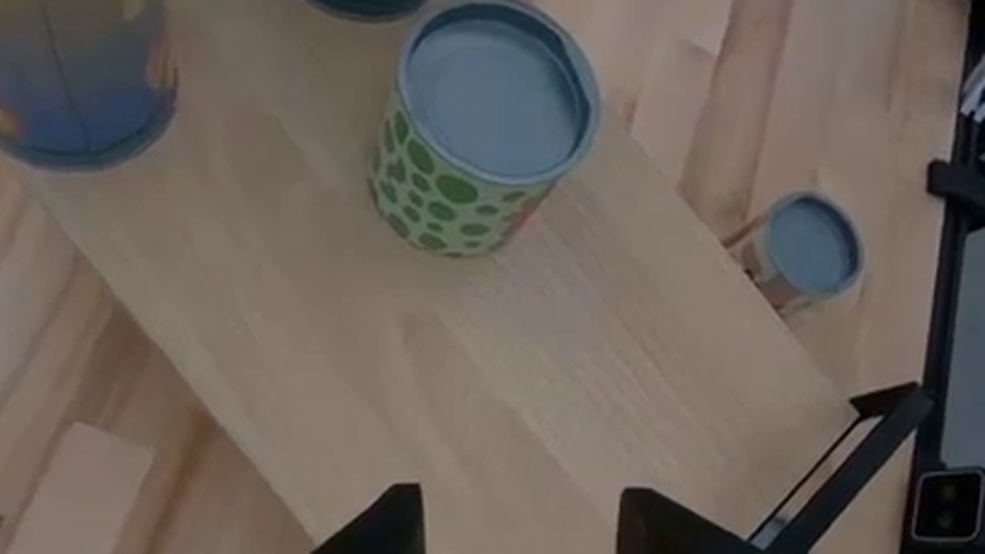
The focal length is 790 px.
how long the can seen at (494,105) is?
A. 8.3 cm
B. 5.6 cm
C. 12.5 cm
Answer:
A
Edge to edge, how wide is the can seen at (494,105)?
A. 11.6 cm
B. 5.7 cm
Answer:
B
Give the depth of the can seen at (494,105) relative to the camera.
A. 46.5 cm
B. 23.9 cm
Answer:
B
